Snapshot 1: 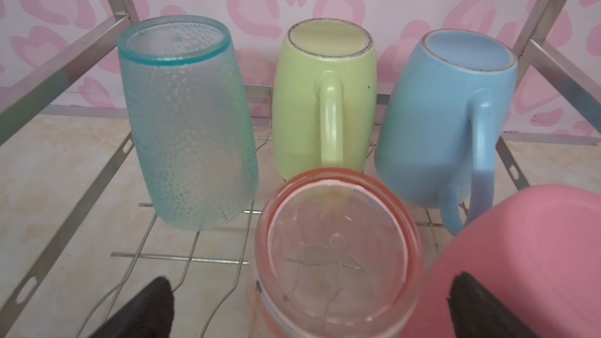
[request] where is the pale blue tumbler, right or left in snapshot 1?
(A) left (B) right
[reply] A
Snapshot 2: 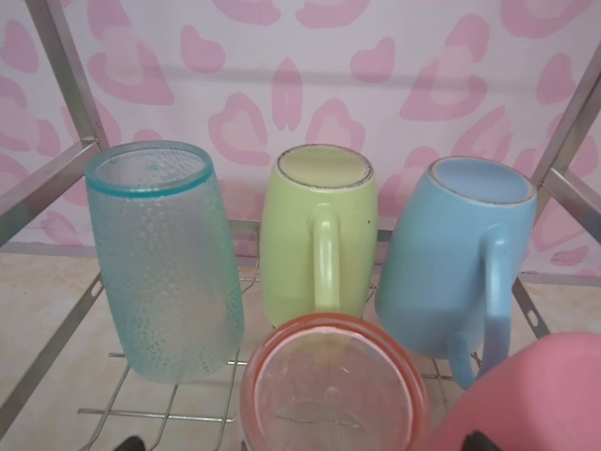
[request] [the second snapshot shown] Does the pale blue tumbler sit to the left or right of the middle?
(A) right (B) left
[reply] B
